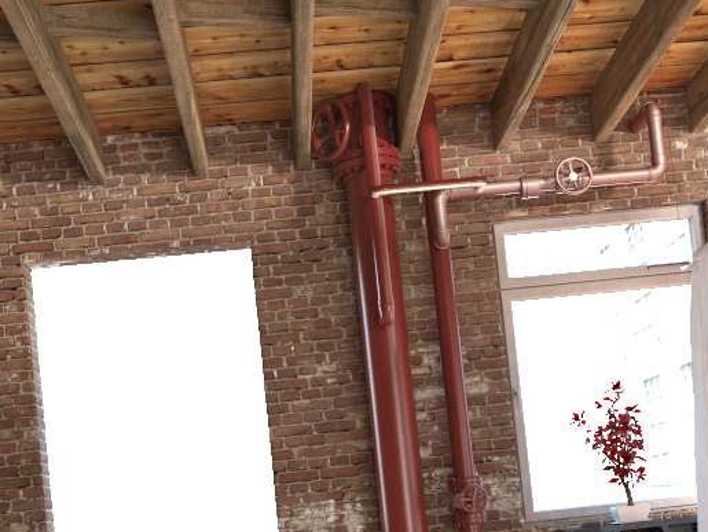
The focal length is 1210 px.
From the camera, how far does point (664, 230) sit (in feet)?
24.1

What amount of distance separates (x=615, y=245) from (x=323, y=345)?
1.85m

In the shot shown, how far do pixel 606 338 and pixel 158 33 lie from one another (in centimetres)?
315

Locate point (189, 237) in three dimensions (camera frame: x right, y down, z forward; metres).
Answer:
(-0.95, -0.16, 7.09)

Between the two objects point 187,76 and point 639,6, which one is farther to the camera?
point 639,6

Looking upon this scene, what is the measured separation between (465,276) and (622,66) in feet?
4.69

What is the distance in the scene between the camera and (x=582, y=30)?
6.51 metres

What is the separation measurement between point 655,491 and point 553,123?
226 centimetres

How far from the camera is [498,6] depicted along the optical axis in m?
5.88

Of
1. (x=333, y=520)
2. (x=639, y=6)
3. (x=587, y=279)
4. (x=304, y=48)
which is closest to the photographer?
(x=304, y=48)

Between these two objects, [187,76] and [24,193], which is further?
[24,193]

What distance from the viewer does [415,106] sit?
256 inches

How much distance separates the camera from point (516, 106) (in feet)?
21.8

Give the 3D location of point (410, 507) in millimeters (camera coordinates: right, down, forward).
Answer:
(312, 1317, 6525)

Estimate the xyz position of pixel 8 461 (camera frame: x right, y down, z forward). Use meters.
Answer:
(-1.94, 1.09, 6.77)

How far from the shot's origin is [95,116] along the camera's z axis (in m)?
6.89

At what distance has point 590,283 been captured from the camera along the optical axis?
23.7ft

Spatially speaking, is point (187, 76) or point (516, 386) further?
point (516, 386)

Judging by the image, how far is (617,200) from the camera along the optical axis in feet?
23.8

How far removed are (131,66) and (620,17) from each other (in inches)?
97.9

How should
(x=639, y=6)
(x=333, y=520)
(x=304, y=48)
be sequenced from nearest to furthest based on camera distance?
(x=304, y=48) → (x=639, y=6) → (x=333, y=520)

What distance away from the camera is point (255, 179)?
7.18 metres

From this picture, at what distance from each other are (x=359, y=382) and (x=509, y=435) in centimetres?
92
